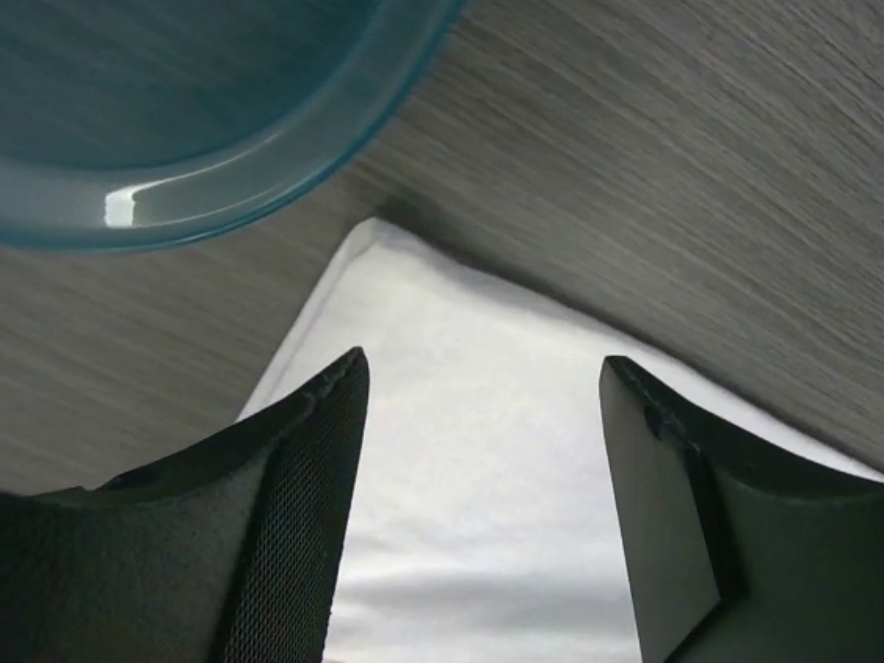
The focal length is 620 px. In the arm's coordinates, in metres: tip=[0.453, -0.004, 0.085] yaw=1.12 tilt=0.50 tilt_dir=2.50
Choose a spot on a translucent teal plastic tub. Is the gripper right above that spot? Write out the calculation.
Translucent teal plastic tub: pixel (199, 60)
Where the gripper would land: (470, 269)
Gap right in the picture ≈ -0.077 m
Gap up in the picture ≈ 0.068 m
Picture right, in the arm's axes = (cos(yaw), sin(yaw)) = (cos(1.12), sin(1.12)) = (0.436, 0.900)
Picture up, in the arm's axes = (-sin(yaw), cos(yaw)) = (-0.900, 0.436)
Move = gap right × picture right + gap up × picture up = -0.077 × (0.436, 0.900) + 0.068 × (-0.900, 0.436) = (-0.095, -0.040) m
Goal = tip + move = (0.453, -0.004) + (-0.095, -0.040) = (0.358, -0.044) m
Distance to move = √((-0.095)² + (-0.040)²) = 0.103 m
Lined up (within 0.02 m)? 0.103 ≥ 0.02, so no
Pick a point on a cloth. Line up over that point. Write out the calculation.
Cloth: pixel (481, 557)
Where the gripper would land: (470, 269)
Gap right in the picture ≈ 0.002 m
Gap up in the picture ≈ -0.138 m
Picture right, in the arm's axes = (cos(yaw), sin(yaw)) = (cos(1.12), sin(1.12)) = (0.436, 0.900)
Picture up, in the arm's axes = (-sin(yaw), cos(yaw)) = (-0.900, 0.436)
Move = gap right × picture right + gap up × picture up = 0.002 × (0.436, 0.900) + (-0.138) × (-0.900, 0.436) = (0.125, -0.058) m
Goal = tip + move = (0.453, -0.004) + (0.125, -0.058) = (0.578, -0.062) m
Distance to move = √(0.125² + (-0.058)²) = 0.138 m
Lined up before the move (within 0.02 m)? 0.138 ≥ 0.02, so no
